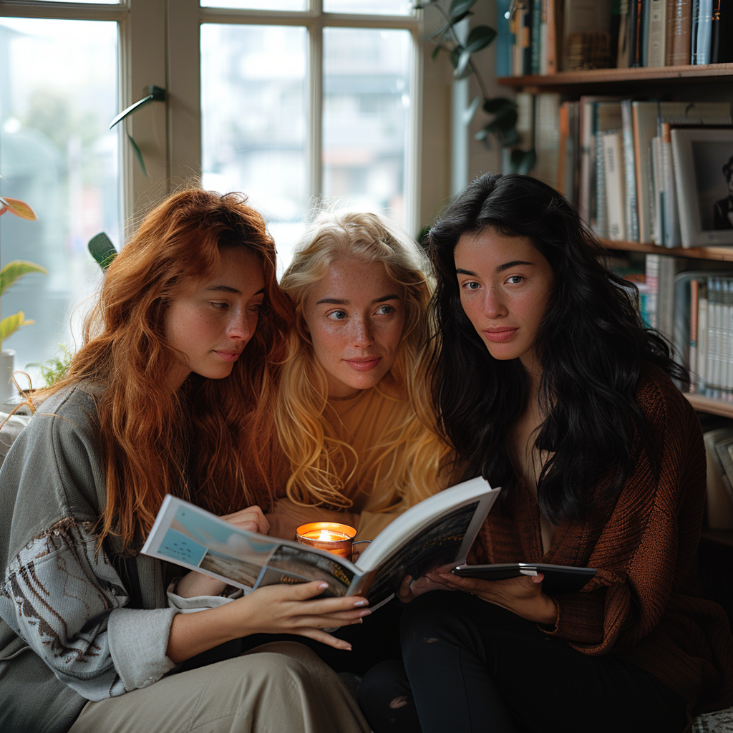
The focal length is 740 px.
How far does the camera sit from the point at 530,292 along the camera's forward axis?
126cm

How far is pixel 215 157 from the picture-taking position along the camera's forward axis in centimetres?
212

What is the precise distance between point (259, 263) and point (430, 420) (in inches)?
19.2

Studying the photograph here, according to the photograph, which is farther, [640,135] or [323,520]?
[640,135]

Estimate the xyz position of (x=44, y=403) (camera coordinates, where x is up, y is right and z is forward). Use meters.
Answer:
(-0.06, -0.52, 1.19)

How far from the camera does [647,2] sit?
6.09 feet

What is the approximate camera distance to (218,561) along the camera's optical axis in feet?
3.15

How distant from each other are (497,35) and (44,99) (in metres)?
1.25

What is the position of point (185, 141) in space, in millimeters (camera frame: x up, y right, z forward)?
(620, -500, 2047)

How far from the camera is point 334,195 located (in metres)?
2.24

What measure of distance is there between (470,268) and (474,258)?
2 cm

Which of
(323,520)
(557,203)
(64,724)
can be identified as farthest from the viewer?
(323,520)

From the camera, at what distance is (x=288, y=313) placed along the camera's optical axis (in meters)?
1.42

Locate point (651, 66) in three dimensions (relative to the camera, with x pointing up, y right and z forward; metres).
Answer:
(0.76, 0.72, 1.89)

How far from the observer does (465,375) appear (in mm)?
1438

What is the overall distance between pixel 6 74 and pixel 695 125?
1729 mm

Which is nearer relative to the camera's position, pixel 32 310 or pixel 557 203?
pixel 557 203

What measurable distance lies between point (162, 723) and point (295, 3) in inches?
72.9

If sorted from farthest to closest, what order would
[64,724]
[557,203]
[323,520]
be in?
[323,520] > [557,203] > [64,724]

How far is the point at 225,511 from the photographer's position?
1413 mm

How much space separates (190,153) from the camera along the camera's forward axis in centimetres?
206

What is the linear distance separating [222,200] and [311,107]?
98 centimetres

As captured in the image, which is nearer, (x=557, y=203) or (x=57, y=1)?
(x=557, y=203)
